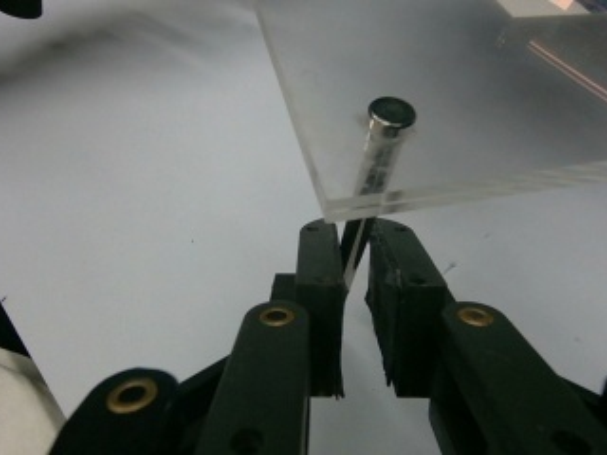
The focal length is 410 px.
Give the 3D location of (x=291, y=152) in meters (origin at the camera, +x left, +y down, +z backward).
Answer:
(0.005, -0.033, -0.183)

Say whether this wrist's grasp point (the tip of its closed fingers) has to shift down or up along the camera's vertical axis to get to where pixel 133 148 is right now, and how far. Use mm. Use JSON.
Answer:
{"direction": "up", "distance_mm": 45}

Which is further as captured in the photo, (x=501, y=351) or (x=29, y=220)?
(x=29, y=220)

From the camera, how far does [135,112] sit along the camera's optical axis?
218 millimetres

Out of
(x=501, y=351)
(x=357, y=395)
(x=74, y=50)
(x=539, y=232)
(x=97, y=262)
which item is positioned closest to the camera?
(x=501, y=351)

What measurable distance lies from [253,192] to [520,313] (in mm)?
109

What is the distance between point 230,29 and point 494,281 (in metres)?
0.211

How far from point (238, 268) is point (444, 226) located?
7.6 cm

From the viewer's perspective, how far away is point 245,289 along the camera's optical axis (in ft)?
0.484

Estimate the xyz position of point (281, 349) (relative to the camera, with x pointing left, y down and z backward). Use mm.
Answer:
(3, 18, -62)

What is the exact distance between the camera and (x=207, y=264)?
0.513ft

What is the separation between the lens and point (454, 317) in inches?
2.67

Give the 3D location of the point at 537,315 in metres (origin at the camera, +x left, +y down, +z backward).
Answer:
(-0.073, 0.027, -0.125)

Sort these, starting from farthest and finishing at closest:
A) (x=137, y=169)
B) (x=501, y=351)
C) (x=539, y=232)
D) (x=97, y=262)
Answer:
(x=137, y=169) > (x=97, y=262) > (x=539, y=232) > (x=501, y=351)

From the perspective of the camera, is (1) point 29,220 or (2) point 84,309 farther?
(1) point 29,220

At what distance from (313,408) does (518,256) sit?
0.275 feet

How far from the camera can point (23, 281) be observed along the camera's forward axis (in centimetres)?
16.6

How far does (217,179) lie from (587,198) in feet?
0.475

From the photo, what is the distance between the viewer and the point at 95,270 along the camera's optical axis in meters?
0.163

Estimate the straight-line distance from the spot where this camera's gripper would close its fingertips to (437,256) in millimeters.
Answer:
46

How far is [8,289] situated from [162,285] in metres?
0.065

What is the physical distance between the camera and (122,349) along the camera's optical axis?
0.466 feet

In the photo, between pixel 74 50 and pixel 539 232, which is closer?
pixel 539 232

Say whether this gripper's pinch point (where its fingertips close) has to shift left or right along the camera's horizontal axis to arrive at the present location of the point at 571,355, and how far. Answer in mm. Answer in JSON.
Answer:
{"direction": "right", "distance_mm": 66}

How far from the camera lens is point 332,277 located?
0.249 feet

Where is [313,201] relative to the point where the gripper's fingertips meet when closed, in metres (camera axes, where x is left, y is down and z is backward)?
(0.009, -0.017, -0.053)

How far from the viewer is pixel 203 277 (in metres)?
0.153
